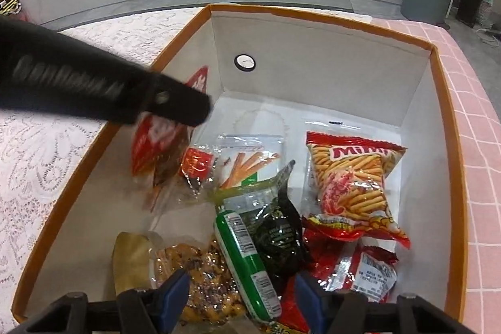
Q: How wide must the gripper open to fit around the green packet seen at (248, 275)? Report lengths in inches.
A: 0.9 inches
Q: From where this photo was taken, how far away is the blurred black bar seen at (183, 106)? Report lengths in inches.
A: 4.7 inches
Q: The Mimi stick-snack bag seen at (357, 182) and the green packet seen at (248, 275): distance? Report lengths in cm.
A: 9.6 centimeters
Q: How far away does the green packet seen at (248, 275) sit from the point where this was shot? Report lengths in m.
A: 0.197 meters
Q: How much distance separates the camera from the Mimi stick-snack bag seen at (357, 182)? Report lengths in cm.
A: 19.5 centimeters
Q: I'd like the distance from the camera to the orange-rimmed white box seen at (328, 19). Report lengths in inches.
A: 8.6 inches
